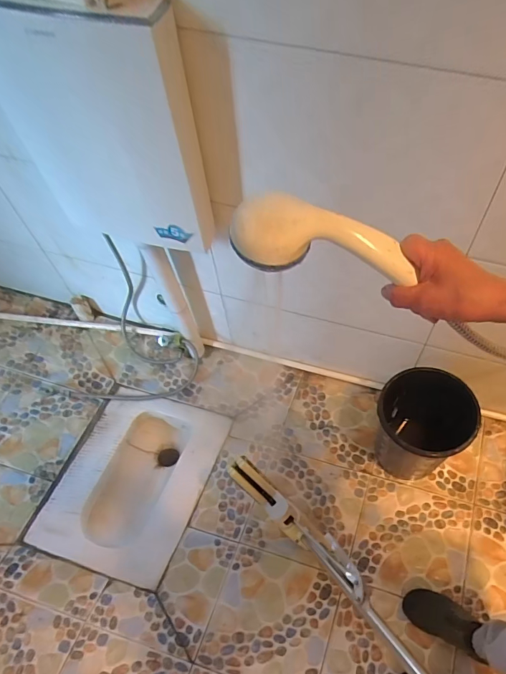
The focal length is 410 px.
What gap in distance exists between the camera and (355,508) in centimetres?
105.5

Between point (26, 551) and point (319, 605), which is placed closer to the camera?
point (319, 605)

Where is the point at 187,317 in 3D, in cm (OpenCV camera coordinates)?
(-19.1, -3.3, 133.0)

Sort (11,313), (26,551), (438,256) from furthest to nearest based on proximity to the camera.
(11,313), (26,551), (438,256)

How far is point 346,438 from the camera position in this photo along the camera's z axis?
3.946ft

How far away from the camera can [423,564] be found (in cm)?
92.9

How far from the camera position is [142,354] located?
1.507 metres

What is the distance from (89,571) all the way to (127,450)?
0.397m

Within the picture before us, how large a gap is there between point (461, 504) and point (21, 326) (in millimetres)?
1611

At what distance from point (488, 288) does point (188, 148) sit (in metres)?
0.747

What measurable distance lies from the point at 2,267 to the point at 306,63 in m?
1.287

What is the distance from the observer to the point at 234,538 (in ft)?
3.456

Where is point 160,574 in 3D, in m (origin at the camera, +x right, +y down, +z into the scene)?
(-0.249, 0.651, 1.023)

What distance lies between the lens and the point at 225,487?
115.7 centimetres

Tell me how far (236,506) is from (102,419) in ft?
1.798

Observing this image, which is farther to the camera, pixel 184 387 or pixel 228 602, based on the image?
pixel 184 387

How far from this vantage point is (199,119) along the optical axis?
90.8 centimetres

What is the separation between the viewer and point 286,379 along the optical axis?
1.373 metres

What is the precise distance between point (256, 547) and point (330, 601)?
0.241 metres

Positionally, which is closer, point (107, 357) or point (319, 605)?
point (319, 605)

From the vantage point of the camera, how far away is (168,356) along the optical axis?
1.486 m

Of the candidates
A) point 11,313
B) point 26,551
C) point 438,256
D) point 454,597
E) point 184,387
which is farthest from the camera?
point 11,313

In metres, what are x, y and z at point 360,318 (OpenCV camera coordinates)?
(0.302, -0.034, 1.126)
